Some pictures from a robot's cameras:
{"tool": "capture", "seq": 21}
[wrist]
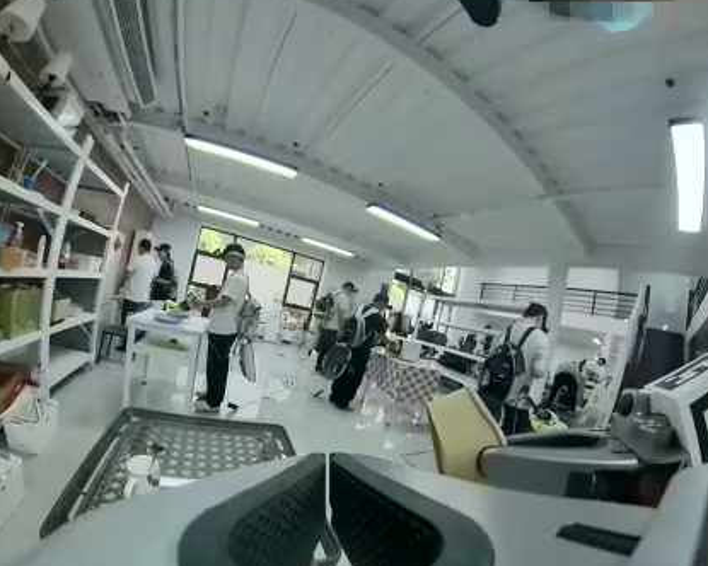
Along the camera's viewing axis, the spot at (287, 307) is 16 feet out.
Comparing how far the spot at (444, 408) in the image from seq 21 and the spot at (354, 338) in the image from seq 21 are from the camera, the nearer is the spot at (444, 408) in the image from seq 21.
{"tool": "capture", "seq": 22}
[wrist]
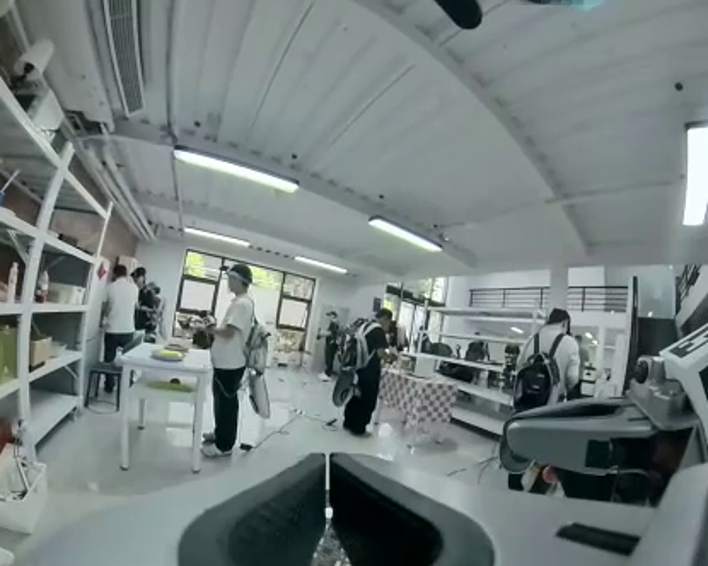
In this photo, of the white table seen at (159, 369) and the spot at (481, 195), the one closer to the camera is the white table seen at (159, 369).
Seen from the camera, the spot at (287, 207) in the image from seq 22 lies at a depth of 13 feet.
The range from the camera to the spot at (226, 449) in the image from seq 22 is 5 feet.
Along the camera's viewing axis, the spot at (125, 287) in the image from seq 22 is 8 feet out.
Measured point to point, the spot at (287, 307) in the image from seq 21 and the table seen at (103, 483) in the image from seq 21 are 15 feet apart.
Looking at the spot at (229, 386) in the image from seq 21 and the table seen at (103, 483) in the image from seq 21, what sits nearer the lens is the table seen at (103, 483) in the image from seq 21.
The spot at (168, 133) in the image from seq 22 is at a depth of 7 feet.
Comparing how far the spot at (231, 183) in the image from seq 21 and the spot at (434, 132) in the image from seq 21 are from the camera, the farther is the spot at (231, 183) in the image from seq 21.
